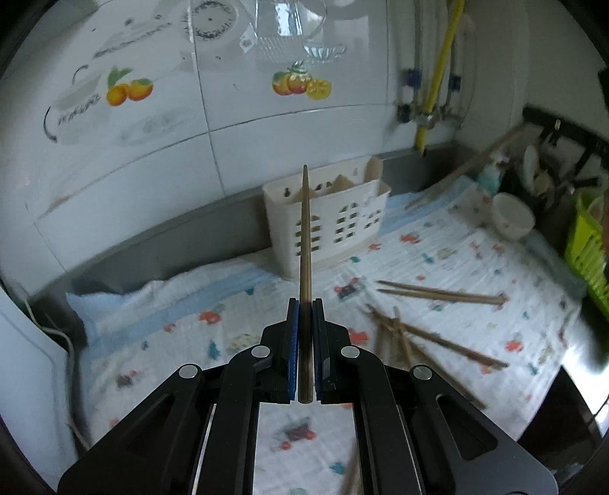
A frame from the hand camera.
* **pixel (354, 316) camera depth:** 312 mm
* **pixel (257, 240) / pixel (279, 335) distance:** 318 mm
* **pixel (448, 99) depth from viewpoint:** 394 mm
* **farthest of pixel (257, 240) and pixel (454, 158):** pixel (454, 158)
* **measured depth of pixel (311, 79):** 291 mm
